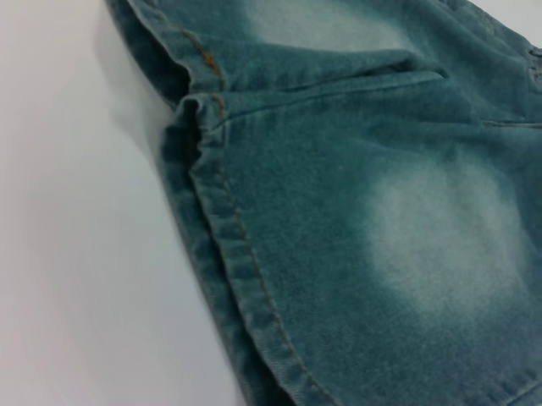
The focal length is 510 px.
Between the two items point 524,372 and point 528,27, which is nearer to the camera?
point 524,372

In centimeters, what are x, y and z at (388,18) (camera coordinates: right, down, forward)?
(9.5, -14.5, 40.1)

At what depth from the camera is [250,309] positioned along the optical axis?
203 millimetres

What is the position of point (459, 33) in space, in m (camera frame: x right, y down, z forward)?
(0.159, -0.142, 0.427)

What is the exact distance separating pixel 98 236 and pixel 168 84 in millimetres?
89

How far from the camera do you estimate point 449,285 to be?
0.277 metres

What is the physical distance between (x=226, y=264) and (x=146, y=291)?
3.5 cm

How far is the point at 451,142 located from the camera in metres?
0.332

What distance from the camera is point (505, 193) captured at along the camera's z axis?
36.1 centimetres

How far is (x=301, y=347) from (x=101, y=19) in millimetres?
170

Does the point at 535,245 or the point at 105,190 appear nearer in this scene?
the point at 105,190

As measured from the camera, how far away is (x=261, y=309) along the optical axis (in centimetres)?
20.5

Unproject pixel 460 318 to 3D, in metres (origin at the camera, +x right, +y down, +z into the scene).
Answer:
(0.101, 0.059, 0.269)

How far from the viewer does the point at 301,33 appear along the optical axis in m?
0.331

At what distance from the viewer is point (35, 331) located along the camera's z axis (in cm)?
15.7

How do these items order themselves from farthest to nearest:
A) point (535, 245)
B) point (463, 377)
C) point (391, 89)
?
point (535, 245), point (391, 89), point (463, 377)

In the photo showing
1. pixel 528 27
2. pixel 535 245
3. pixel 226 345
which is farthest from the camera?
pixel 528 27

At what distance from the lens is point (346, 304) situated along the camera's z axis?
0.756 ft

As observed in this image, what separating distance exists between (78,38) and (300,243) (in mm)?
131

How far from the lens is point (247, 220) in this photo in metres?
0.221

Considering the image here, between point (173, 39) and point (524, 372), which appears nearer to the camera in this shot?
point (173, 39)

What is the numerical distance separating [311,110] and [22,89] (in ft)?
0.436

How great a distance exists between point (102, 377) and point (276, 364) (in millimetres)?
66
